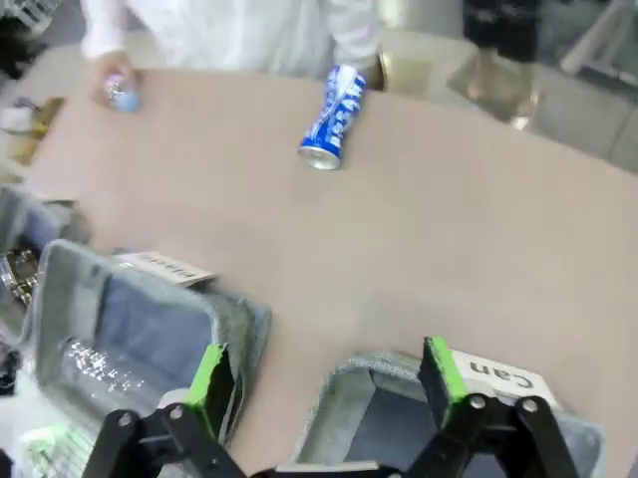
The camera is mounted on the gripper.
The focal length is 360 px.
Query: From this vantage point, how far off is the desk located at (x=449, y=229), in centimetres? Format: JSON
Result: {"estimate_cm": 37.8}
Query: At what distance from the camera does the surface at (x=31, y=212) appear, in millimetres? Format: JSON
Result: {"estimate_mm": 554}
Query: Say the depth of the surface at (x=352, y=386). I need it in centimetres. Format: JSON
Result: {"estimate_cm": 34.7}
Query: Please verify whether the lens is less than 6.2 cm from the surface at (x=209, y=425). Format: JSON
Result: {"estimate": false}
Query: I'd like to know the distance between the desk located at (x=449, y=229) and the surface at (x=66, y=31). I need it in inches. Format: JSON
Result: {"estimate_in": 166.4}
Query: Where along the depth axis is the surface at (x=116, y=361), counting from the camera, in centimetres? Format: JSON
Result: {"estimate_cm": 43.1}
